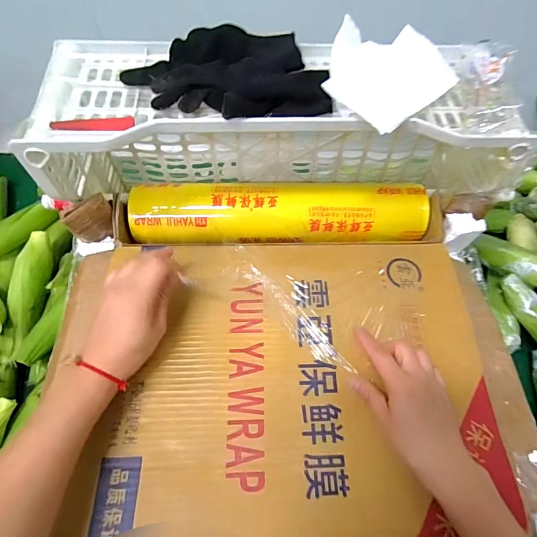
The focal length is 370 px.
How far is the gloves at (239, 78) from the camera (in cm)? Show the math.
Endpoints: (120, 79), (327, 72)
True size ≈ 21.8 cm
Size in pixels = √((327 − 120)² + (79 − 72)²) = 207 px
Distance from the camera = focal length × true size / size in pixels = 370 × 21.8 / 207 = 39.0 cm
